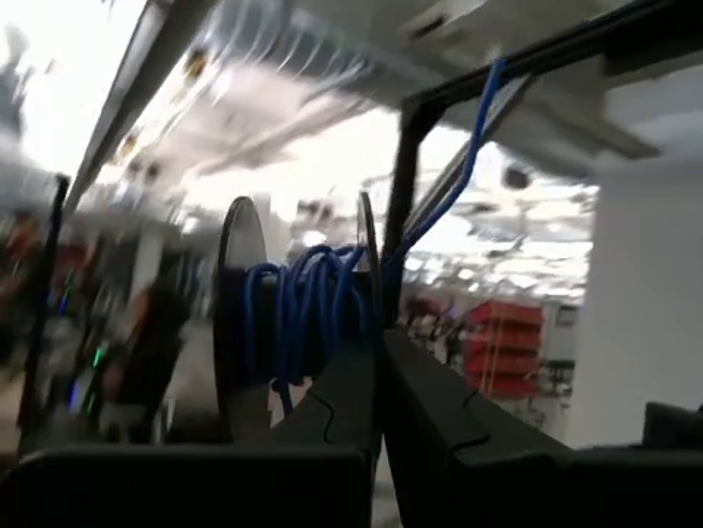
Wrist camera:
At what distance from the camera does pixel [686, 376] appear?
2977 millimetres
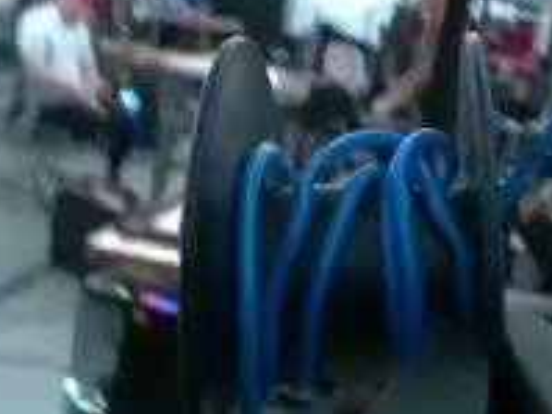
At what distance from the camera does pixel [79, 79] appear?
4543 millimetres
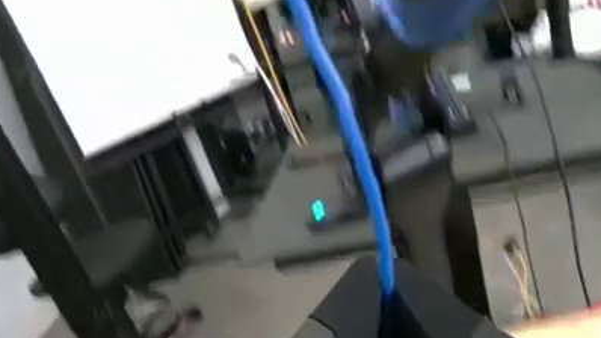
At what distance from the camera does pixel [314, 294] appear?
2307 millimetres
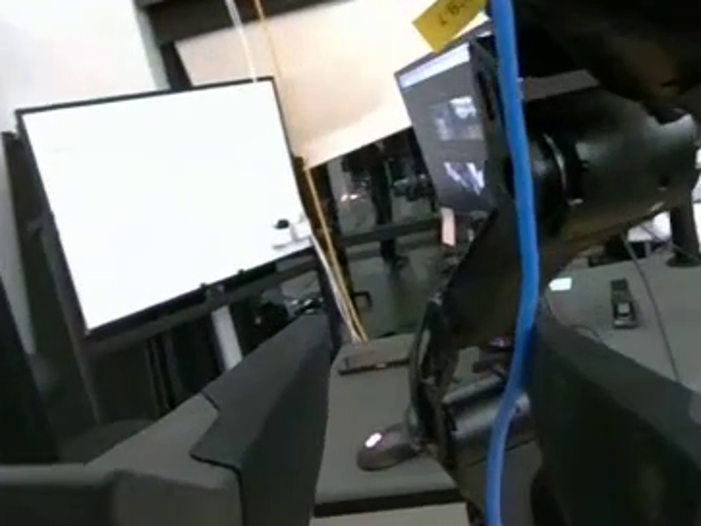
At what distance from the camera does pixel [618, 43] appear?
193 millimetres
